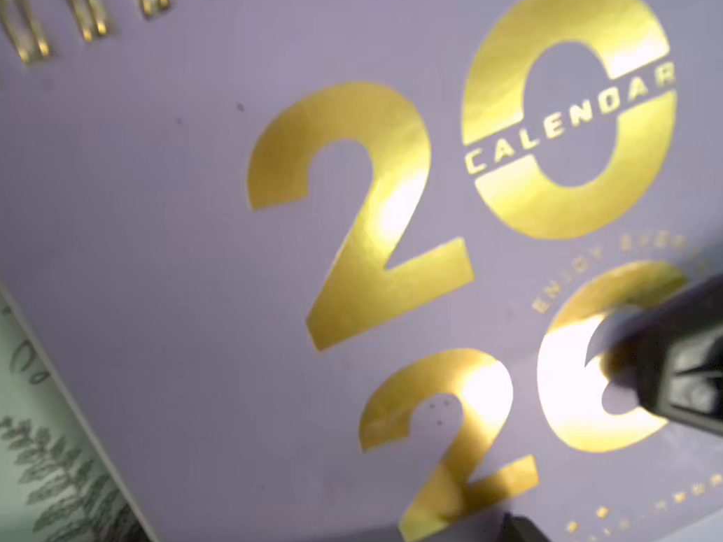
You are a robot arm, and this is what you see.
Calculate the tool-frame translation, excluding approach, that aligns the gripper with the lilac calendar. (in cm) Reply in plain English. Needs 0.1 centimeters to the right and 7.3 centimeters up to point at the lilac calendar.
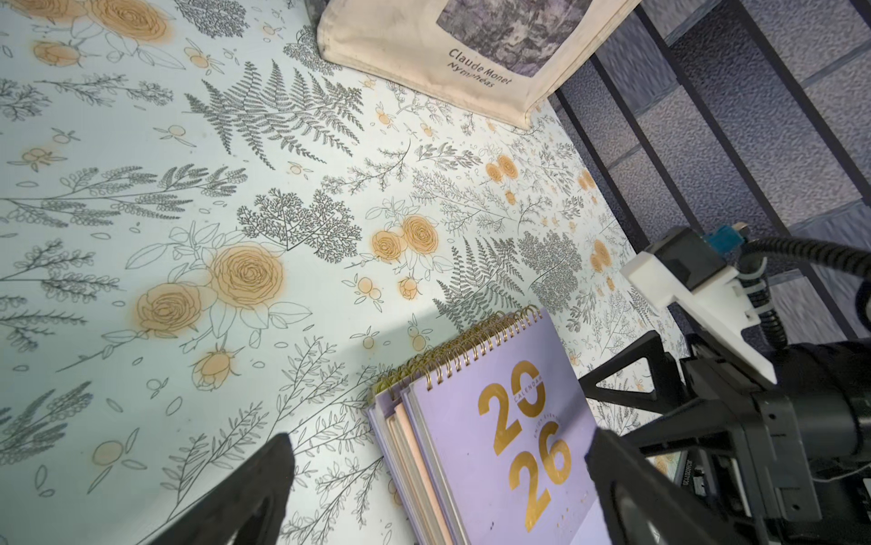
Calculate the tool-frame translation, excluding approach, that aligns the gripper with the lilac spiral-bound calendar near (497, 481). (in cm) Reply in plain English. Needs 3.3 centimeters to the right and 9.4 centimeters down to point at the lilac spiral-bound calendar.
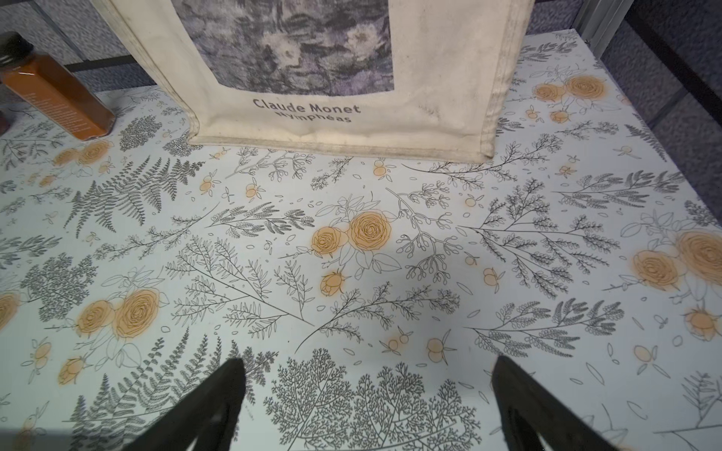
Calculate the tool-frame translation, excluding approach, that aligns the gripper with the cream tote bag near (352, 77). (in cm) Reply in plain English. Needs 1.2 centimeters to the left and 9.8 centimeters up to point at the cream tote bag.
